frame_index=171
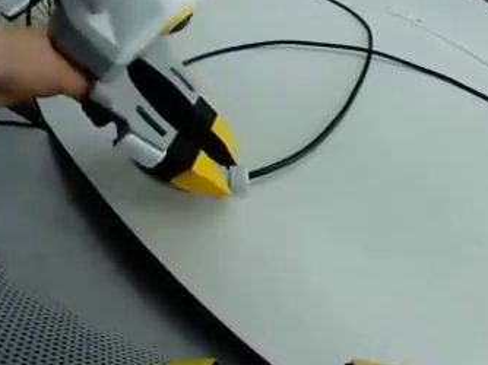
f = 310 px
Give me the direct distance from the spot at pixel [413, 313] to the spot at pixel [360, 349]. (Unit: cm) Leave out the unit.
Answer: 5.0
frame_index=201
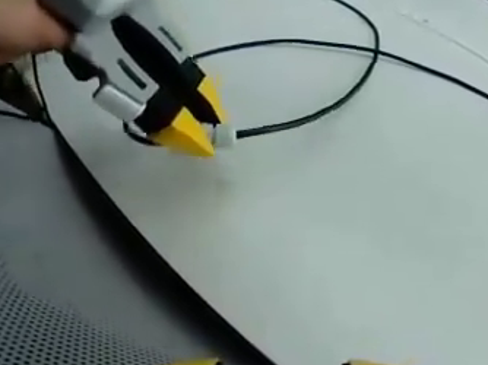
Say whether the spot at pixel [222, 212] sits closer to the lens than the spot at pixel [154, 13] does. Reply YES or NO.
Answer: NO
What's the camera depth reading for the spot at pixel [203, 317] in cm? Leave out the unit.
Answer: 20.9
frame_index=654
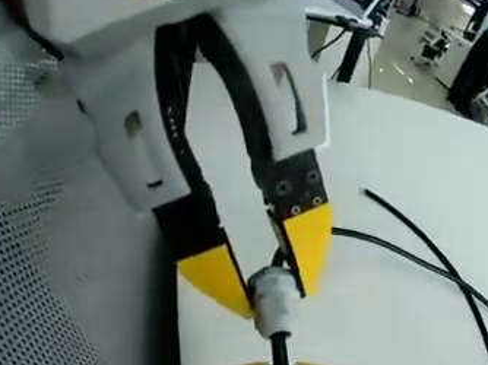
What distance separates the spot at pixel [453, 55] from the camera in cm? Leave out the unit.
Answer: 287.4
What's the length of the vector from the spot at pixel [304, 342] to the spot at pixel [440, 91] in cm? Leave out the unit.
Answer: 369.4
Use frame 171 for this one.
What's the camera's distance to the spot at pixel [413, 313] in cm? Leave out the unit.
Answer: 18.5
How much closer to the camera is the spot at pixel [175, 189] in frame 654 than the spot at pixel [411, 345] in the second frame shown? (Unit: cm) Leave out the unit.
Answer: 6.6
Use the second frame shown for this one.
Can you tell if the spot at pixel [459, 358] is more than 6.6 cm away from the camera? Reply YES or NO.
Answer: YES
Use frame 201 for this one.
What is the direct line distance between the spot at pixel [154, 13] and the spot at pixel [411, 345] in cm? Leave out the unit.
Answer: 30.0
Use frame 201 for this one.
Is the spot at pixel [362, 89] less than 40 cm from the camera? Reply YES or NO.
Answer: YES
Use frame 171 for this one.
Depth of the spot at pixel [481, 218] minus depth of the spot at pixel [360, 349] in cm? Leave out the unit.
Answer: 4.9
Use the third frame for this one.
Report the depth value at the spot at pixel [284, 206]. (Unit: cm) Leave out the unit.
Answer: 11.6
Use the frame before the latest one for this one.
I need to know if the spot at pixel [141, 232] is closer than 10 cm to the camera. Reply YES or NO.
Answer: NO
